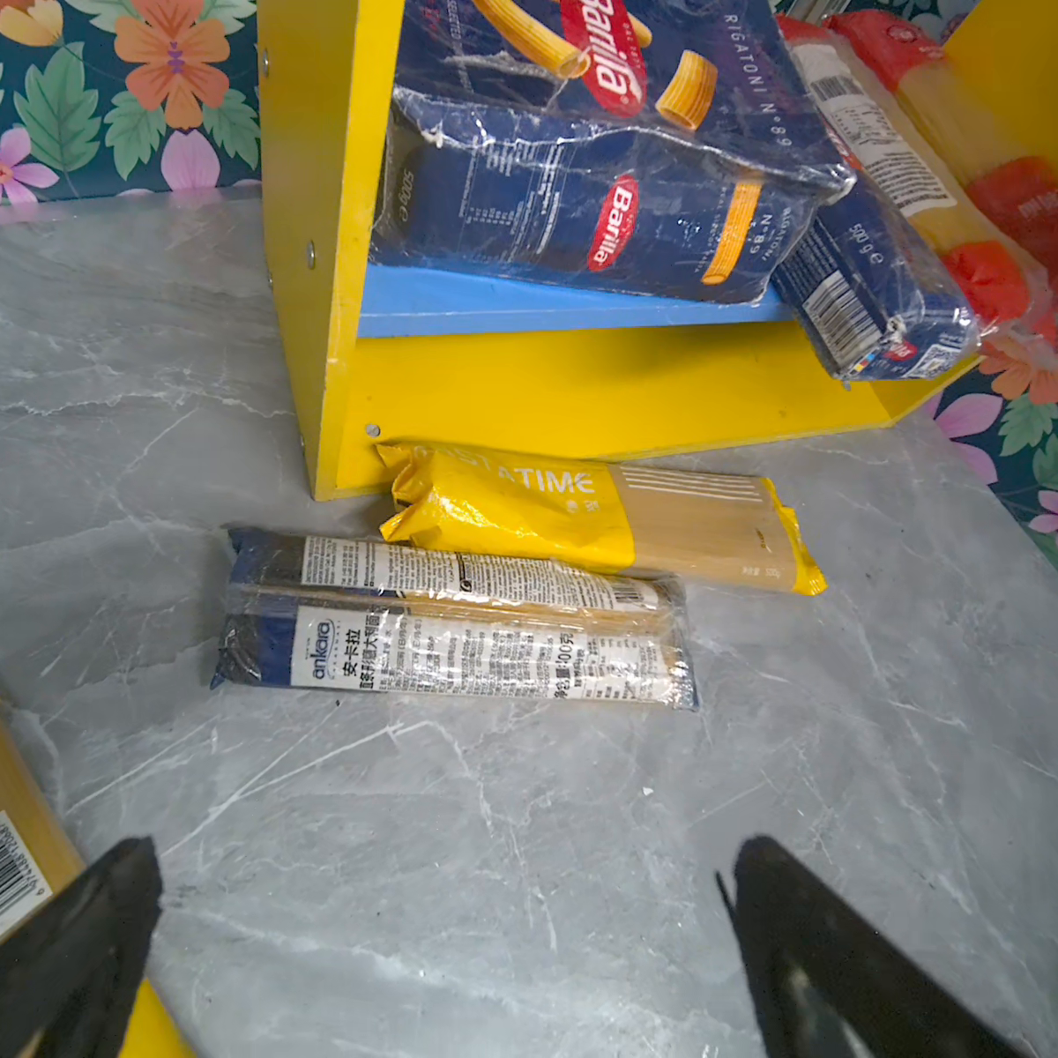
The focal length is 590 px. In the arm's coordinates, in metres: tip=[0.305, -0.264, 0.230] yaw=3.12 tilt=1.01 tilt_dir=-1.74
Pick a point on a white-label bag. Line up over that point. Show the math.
White-label bag: pixel (455, 655)
Where the gripper would land: (334, 897)
Gap right in the image ≈ 0.051 m
Gap up in the image ≈ 0.103 m
Image right, in the arm's axes = (cos(yaw), sin(yaw)) = (cos(3.12), sin(3.12)) = (-1.000, 0.022)
Image up, in the arm's axes = (-sin(yaw), cos(yaw)) = (-0.022, -1.000)
Move = gap right · image right + gap up · image up = 0.051 · (-1.000, 0.022) + 0.103 · (-0.022, -1.000) = (-0.053, -0.102) m
New position = tip + move = (0.305, -0.264) + (-0.053, -0.102) = (0.252, -0.366) m
Length of the move = √((-0.053)² + (-0.102)²) = 0.115 m
Lined up already (within 0.02 m)? 0.115 ≥ 0.02, so no
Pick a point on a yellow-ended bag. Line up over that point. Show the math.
Yellow-ended bag: pixel (600, 512)
Where the gripper would land: (334, 897)
Gap right in the image ≈ 0.142 m
Gap up in the image ≈ 0.192 m
Image right, in the arm's axes = (cos(yaw), sin(yaw)) = (cos(3.12), sin(3.12)) = (-1.000, 0.022)
Image up, in the arm's axes = (-sin(yaw), cos(yaw)) = (-0.022, -1.000)
Move = gap right · image right + gap up · image up = 0.142 · (-1.000, 0.022) + 0.192 · (-0.022, -1.000) = (-0.146, -0.189) m
New position = tip + move = (0.305, -0.264) + (-0.146, -0.189) = (0.159, -0.453) m
Length of the move = √((-0.146)² + (-0.189)²) = 0.239 m
Lined up already (within 0.02 m)? 0.239 ≥ 0.02, so no
